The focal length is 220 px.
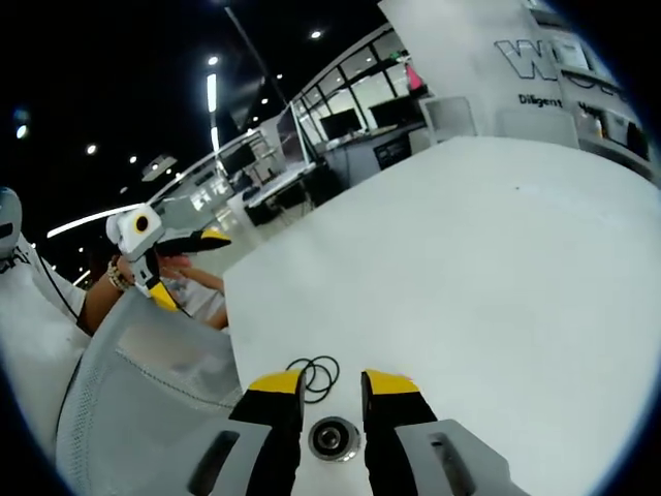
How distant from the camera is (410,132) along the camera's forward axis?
1829 millimetres

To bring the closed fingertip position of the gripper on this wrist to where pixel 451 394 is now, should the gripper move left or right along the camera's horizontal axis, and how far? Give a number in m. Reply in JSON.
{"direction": "right", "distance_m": 0.095}

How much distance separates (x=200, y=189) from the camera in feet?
13.990

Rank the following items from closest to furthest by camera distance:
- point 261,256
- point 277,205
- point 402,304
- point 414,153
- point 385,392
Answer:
point 385,392
point 402,304
point 261,256
point 414,153
point 277,205

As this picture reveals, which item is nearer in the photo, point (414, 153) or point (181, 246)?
point (181, 246)

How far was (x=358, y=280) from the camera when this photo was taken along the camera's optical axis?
0.308 metres

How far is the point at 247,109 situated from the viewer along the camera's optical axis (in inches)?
22.83

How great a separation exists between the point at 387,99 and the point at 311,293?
3742 millimetres

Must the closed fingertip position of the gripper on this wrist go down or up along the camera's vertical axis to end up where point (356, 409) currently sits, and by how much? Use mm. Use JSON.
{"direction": "down", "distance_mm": 70}

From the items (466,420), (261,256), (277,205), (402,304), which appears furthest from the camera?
(277,205)

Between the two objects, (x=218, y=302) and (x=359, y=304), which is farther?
(x=218, y=302)

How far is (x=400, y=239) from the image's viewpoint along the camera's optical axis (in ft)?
1.133

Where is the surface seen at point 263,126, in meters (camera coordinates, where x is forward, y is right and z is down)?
(4.285, -1.654, -3.278)

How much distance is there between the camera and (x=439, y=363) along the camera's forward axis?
167mm

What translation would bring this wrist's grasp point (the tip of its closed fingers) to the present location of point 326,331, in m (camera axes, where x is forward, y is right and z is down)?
(0.131, -0.012, 0.020)

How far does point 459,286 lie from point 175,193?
5725 millimetres

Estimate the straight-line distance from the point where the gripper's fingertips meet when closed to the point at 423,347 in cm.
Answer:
10.5

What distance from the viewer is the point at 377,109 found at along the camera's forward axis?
9.236 feet

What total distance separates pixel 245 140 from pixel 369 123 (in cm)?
291.7

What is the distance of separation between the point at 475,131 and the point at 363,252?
1688 mm

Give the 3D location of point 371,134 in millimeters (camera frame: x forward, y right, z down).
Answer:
(2034, 412, -1389)

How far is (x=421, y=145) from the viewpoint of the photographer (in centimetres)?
179.6

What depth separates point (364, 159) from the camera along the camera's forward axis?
207.7cm

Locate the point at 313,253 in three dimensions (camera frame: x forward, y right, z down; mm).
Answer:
(427, -38, -19)

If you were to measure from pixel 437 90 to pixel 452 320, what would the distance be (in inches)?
98.24

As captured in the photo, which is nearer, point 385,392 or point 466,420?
point 385,392

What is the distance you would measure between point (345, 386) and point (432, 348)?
0.300 feet
